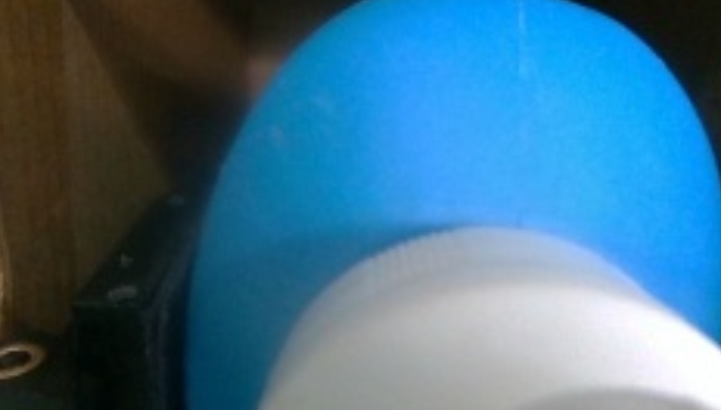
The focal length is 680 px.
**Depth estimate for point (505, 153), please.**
0.072 metres.

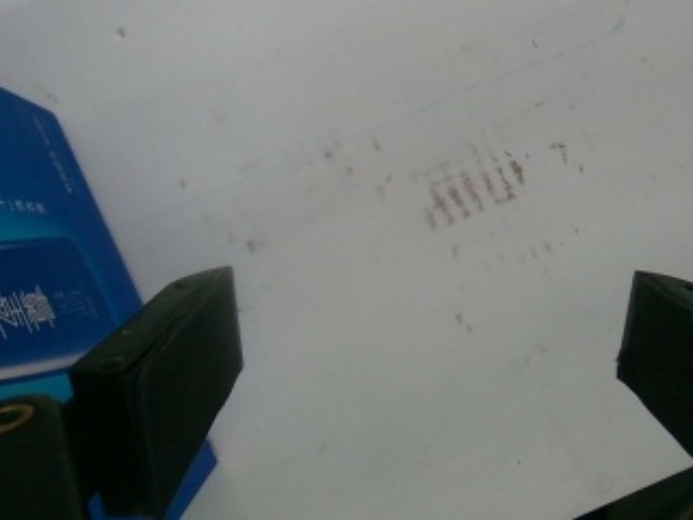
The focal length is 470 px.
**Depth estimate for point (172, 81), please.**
0.307 metres.

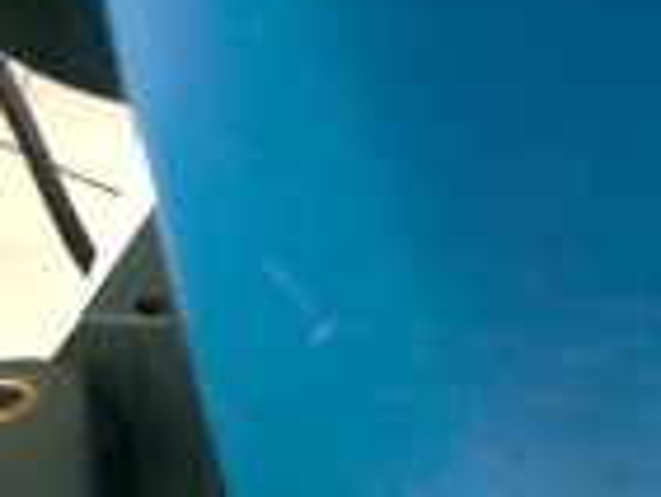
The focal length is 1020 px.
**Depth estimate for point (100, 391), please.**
0.085 metres.

